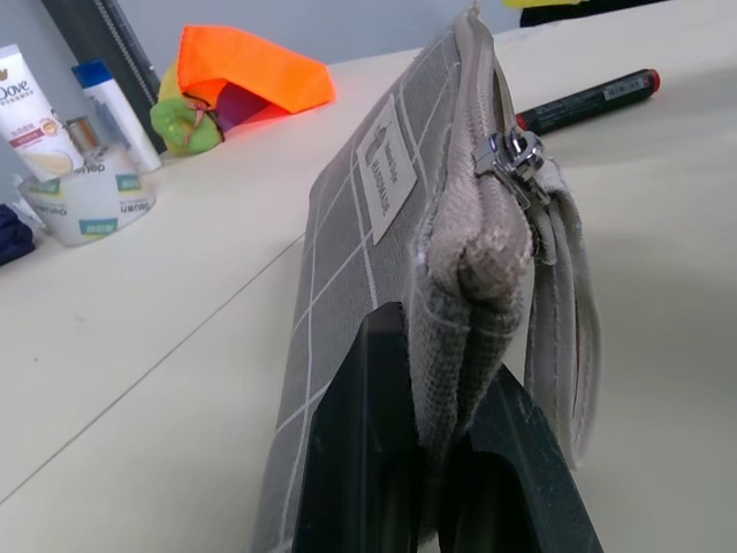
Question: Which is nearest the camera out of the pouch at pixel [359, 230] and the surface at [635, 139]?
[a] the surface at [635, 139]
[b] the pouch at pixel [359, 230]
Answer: [b]

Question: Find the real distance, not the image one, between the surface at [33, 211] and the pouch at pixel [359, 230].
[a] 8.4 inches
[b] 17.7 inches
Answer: [b]

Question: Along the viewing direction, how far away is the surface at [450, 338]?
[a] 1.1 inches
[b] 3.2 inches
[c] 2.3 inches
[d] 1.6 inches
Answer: [c]

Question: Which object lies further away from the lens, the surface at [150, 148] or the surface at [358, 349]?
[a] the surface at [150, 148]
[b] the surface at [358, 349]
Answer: [a]

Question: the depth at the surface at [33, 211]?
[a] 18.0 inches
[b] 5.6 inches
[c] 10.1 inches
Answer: [a]

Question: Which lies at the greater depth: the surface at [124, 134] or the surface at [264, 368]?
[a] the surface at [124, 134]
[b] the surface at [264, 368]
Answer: [a]

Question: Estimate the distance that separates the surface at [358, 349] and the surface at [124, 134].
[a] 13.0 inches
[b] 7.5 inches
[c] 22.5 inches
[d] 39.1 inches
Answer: [c]

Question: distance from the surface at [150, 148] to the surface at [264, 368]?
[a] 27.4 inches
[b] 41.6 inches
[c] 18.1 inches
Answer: [c]

